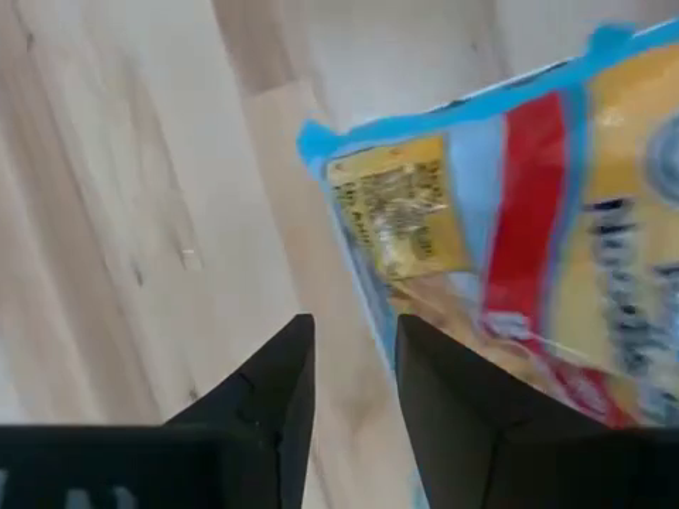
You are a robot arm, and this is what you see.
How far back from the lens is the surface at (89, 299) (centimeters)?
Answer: Around 24.8 centimeters.
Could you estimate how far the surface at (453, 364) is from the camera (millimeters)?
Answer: Around 79 millimeters.
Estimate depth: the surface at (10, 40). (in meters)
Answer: Around 0.227 meters.
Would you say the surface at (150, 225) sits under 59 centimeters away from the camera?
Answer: Yes.
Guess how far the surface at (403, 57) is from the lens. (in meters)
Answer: Around 0.232 meters.
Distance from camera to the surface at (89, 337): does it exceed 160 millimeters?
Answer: Yes.
